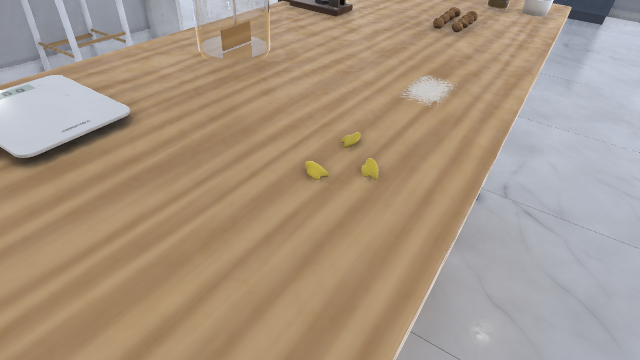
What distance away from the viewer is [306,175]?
0.528 meters

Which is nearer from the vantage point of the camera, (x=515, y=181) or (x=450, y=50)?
(x=450, y=50)

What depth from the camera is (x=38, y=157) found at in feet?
1.723

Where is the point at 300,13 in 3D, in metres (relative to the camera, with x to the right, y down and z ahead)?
(-0.058, -0.498, 1.141)

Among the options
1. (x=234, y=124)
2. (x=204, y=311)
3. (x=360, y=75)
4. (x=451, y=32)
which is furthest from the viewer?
(x=451, y=32)

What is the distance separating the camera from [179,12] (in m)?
2.934

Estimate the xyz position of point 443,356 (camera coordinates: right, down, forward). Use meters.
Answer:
(0.411, 0.587, 1.268)

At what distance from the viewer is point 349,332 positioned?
0.349 meters

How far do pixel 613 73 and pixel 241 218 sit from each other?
161.92 inches

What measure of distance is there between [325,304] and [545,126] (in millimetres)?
2693

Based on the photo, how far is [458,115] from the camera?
691 millimetres

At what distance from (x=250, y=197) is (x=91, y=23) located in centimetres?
293.2

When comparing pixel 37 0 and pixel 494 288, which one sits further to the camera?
pixel 37 0

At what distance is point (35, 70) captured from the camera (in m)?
2.587

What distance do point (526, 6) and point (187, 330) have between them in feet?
4.695

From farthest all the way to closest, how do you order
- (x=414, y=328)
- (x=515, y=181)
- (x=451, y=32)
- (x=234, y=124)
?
1. (x=515, y=181)
2. (x=414, y=328)
3. (x=451, y=32)
4. (x=234, y=124)

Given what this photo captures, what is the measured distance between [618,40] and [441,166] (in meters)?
4.996

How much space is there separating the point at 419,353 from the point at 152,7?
3.125 meters

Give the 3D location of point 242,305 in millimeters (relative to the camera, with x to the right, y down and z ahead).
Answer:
(-74, 120, 364)

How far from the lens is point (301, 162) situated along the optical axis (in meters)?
0.551

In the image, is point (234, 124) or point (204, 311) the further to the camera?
point (234, 124)

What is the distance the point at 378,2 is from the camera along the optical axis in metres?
1.296

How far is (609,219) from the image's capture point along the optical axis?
72.98 inches
